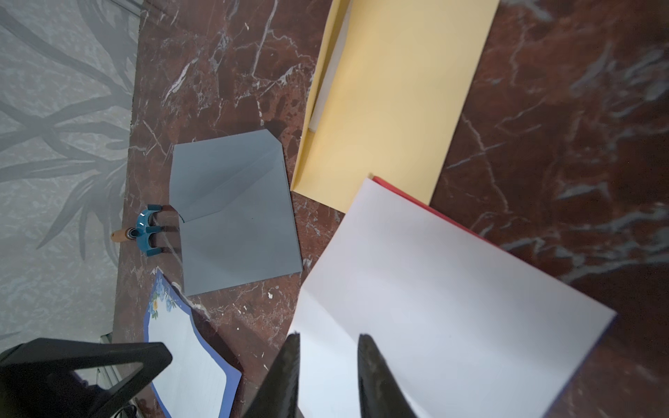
Query: How far off is the surface at (x=224, y=381) from whoever took this picture?
A: 0.172 metres
B: 0.246 metres
Result: B
Query: Need the farther of the surface at (x=543, y=111) and the surface at (x=331, y=79) from the camera.
A: the surface at (x=331, y=79)
B: the surface at (x=543, y=111)
Result: A
Query: Please tell me the depth of the surface at (x=94, y=329) as seen from the camera.
A: 0.190 metres
B: 0.324 metres
C: 0.551 metres
Result: C
Query: How much farther from the viewer is the surface at (x=379, y=221) than the surface at (x=519, y=233)?
A: 0.041 metres
B: 0.021 metres
Result: A
